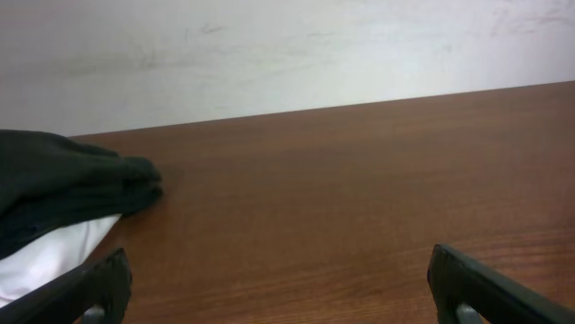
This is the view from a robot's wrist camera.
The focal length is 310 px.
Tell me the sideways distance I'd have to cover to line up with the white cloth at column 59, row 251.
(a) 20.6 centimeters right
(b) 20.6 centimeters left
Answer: (b) 20.6 centimeters left
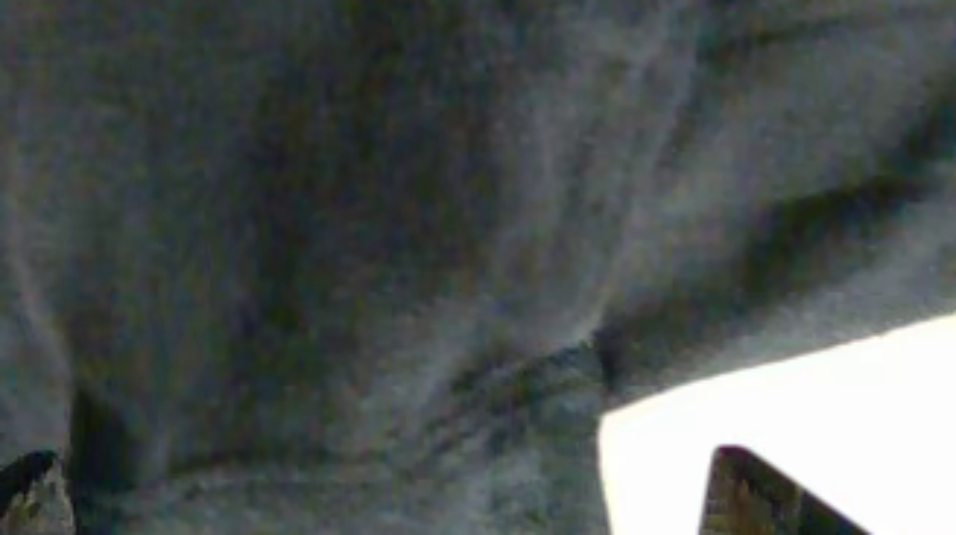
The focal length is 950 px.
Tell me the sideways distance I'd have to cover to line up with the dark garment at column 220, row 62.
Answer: 1.9 centimeters left
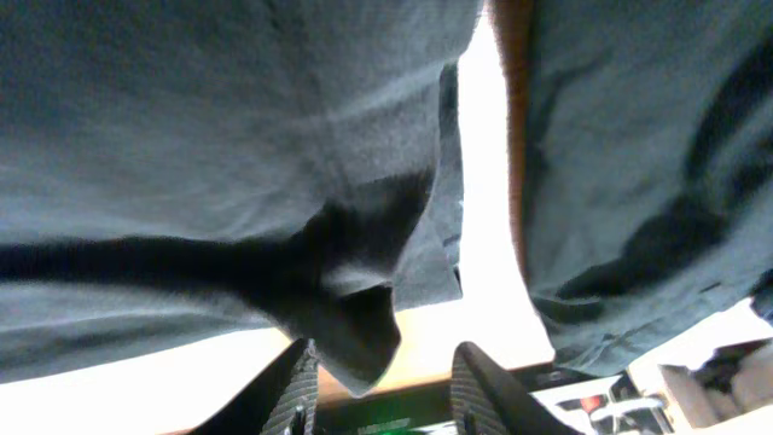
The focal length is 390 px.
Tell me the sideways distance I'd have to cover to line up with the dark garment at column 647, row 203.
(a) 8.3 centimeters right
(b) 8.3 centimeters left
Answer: (a) 8.3 centimeters right
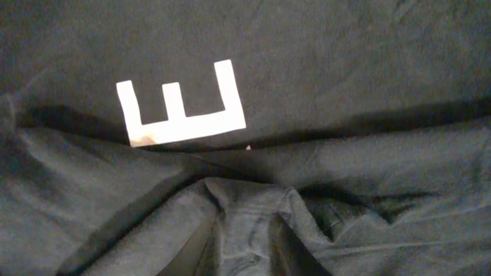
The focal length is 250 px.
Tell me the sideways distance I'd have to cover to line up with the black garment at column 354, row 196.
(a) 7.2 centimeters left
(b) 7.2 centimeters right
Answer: (b) 7.2 centimeters right
